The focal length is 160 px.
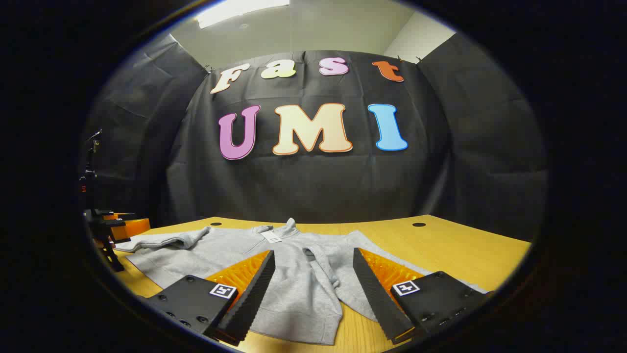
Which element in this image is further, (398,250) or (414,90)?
(414,90)

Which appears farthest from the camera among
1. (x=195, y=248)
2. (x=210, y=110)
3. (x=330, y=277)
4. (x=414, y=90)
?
(x=210, y=110)

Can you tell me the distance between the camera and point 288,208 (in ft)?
2.326

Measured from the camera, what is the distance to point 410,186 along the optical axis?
0.643 meters

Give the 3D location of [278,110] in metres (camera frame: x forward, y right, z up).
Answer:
(0.720, -0.184, 0.412)

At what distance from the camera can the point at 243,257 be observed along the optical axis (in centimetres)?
28.7

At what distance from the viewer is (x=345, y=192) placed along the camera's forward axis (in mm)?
679

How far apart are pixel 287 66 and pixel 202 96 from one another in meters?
0.697

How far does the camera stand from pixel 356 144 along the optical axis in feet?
2.230

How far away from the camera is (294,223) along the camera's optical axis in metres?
0.530

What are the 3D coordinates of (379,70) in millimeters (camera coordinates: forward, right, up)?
(688, 413, 796)

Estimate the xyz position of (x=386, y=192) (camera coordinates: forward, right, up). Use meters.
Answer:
(0.657, 0.327, -0.059)

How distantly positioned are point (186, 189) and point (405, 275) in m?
1.139

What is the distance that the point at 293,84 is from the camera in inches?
28.64

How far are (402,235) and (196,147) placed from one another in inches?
46.61

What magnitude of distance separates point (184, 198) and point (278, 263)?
3.000 feet

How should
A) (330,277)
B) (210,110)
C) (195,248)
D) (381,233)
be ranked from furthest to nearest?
(210,110)
(381,233)
(195,248)
(330,277)

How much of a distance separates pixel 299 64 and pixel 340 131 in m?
0.630

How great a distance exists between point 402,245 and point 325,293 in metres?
0.280

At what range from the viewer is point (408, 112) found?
0.652 meters

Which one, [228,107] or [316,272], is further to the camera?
[228,107]

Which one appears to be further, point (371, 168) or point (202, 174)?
point (202, 174)

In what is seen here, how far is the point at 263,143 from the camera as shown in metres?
0.726
